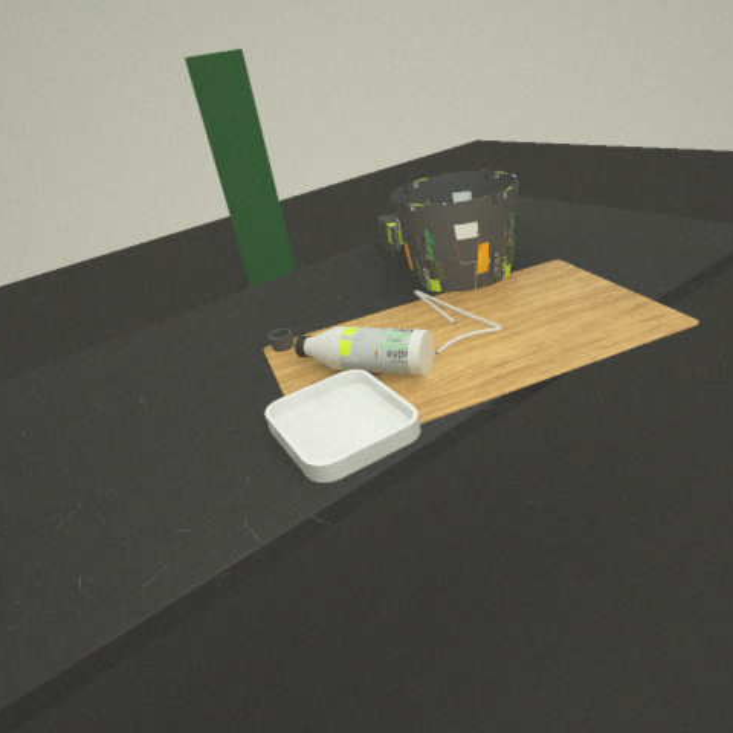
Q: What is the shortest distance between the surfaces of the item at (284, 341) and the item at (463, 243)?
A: 25 cm
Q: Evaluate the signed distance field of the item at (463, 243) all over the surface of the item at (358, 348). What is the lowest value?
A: 22 cm
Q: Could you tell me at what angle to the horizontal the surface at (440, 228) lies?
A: 86°
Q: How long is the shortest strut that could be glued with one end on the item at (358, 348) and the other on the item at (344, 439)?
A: 1 cm
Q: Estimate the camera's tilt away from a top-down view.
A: 61°
